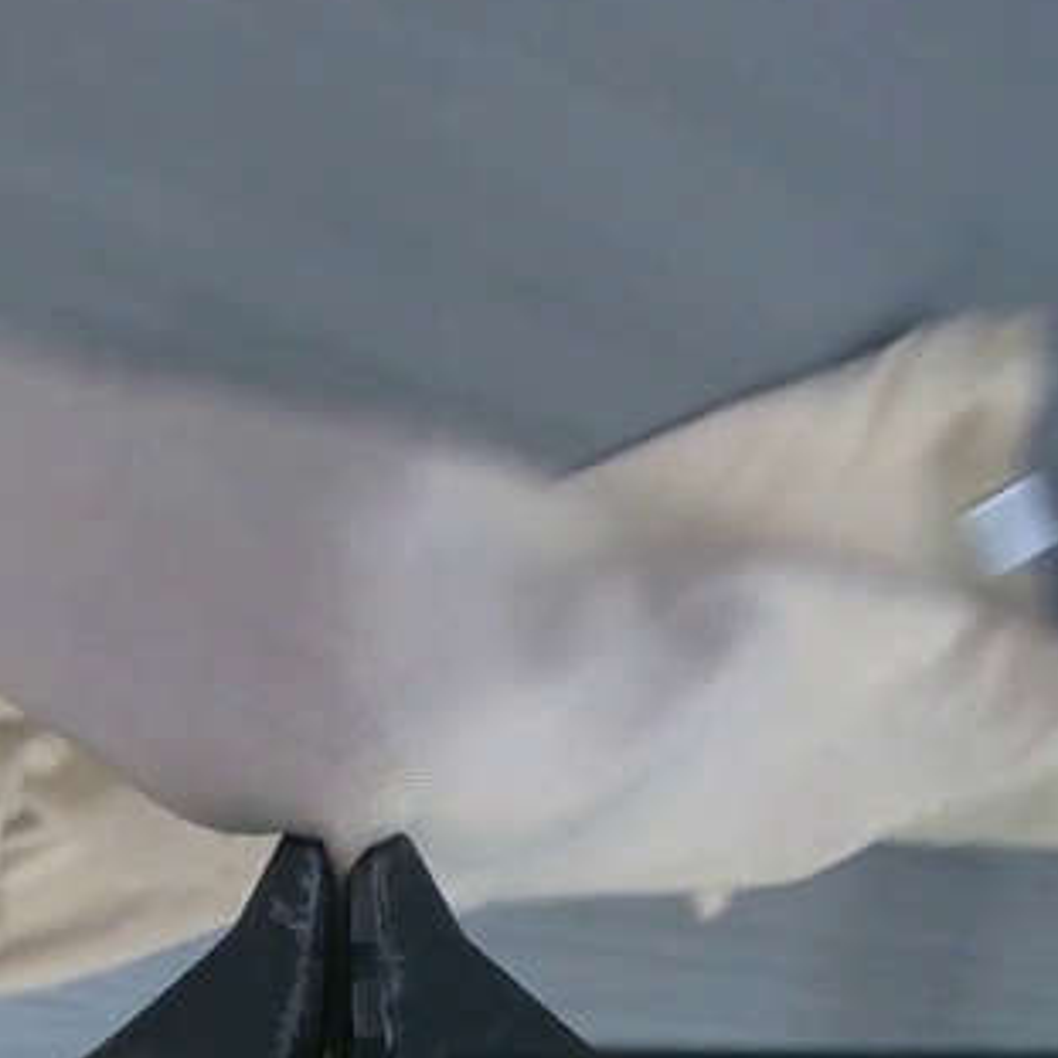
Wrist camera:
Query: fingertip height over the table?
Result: approximately 9.3 in
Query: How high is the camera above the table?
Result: approximately 14.5 in
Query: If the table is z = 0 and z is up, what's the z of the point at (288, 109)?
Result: approximately 0.0 in
